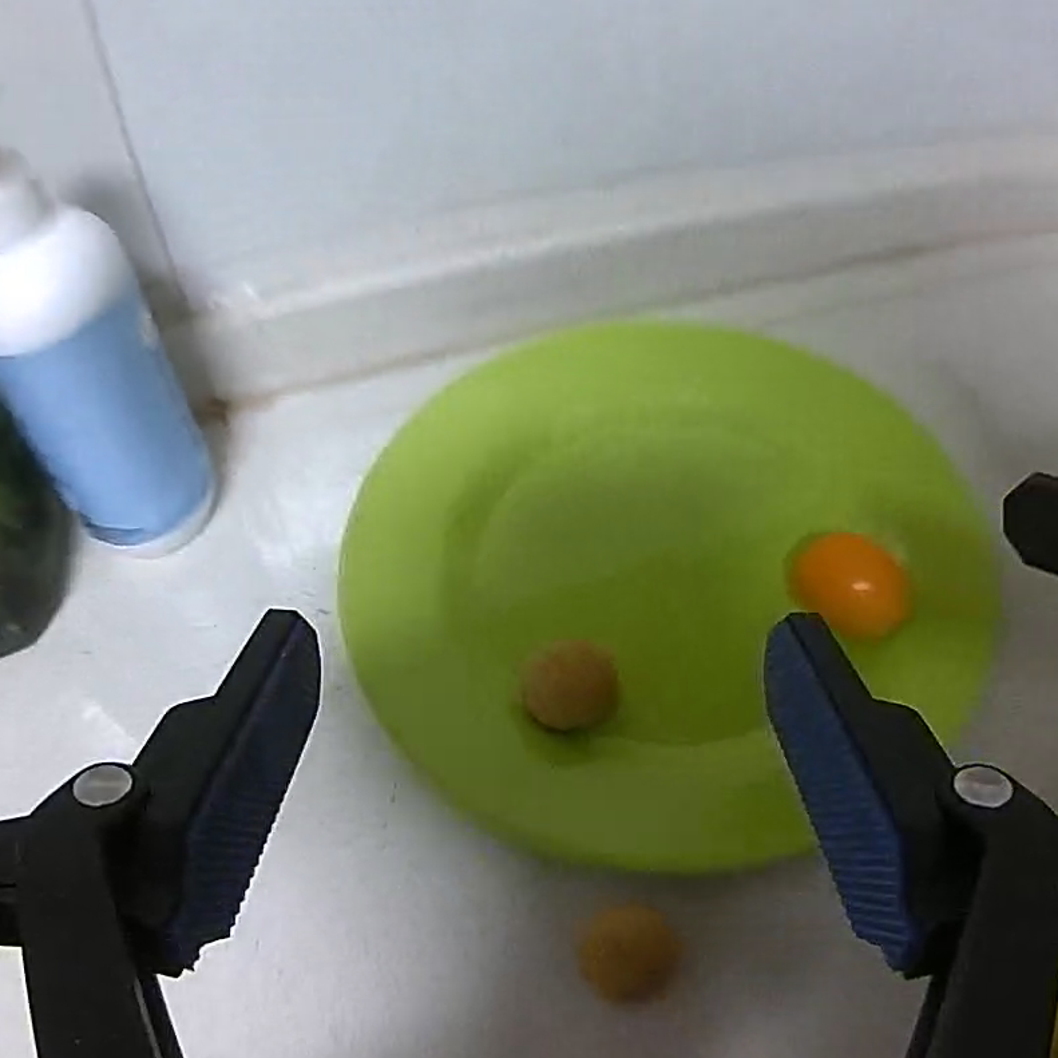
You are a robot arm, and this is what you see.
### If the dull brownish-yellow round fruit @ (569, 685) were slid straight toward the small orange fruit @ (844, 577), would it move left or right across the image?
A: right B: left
A

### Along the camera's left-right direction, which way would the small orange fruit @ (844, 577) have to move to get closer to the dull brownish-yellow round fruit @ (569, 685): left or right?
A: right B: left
B

